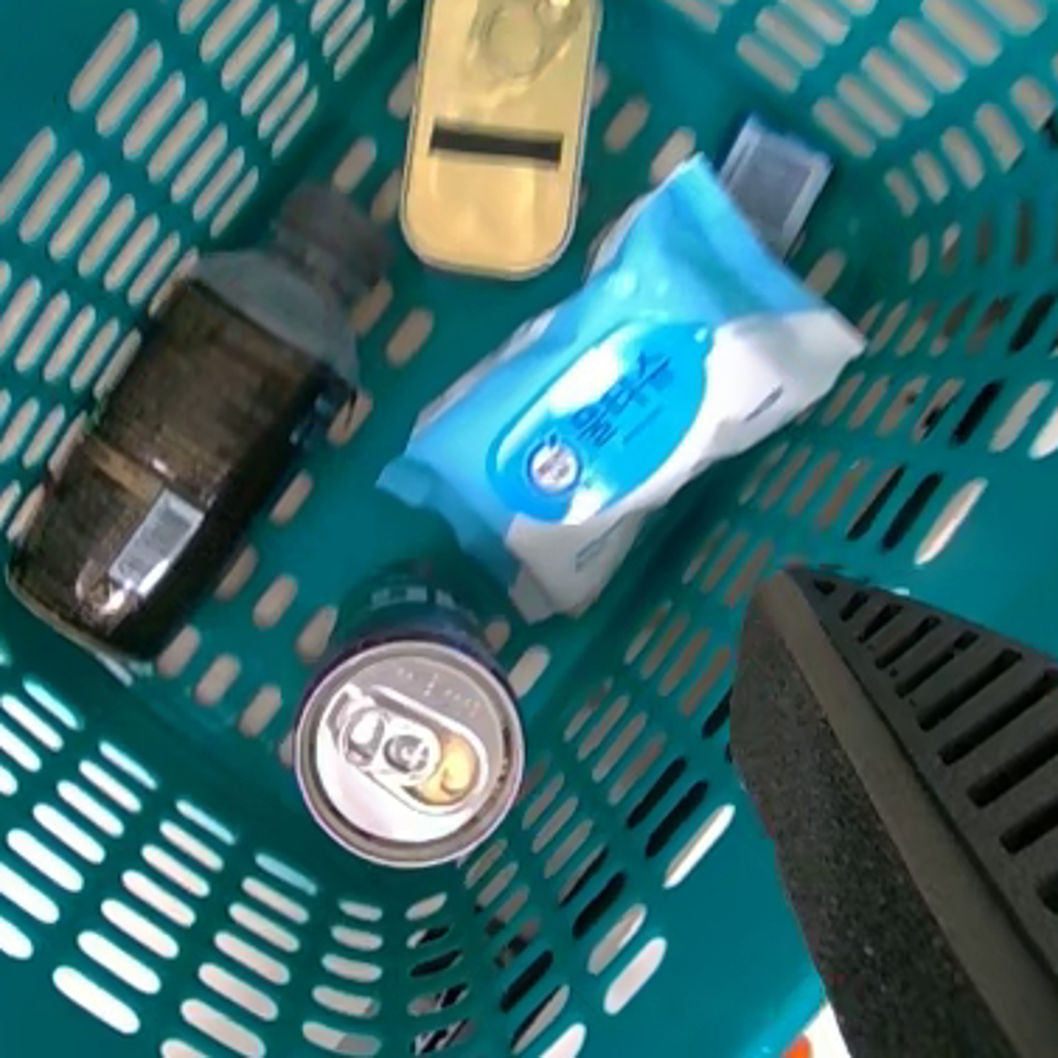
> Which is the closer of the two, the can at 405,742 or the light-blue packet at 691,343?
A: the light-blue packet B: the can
B: the can
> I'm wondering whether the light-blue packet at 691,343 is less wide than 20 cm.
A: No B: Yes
B: Yes
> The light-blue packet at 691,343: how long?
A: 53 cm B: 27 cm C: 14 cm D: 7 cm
C: 14 cm
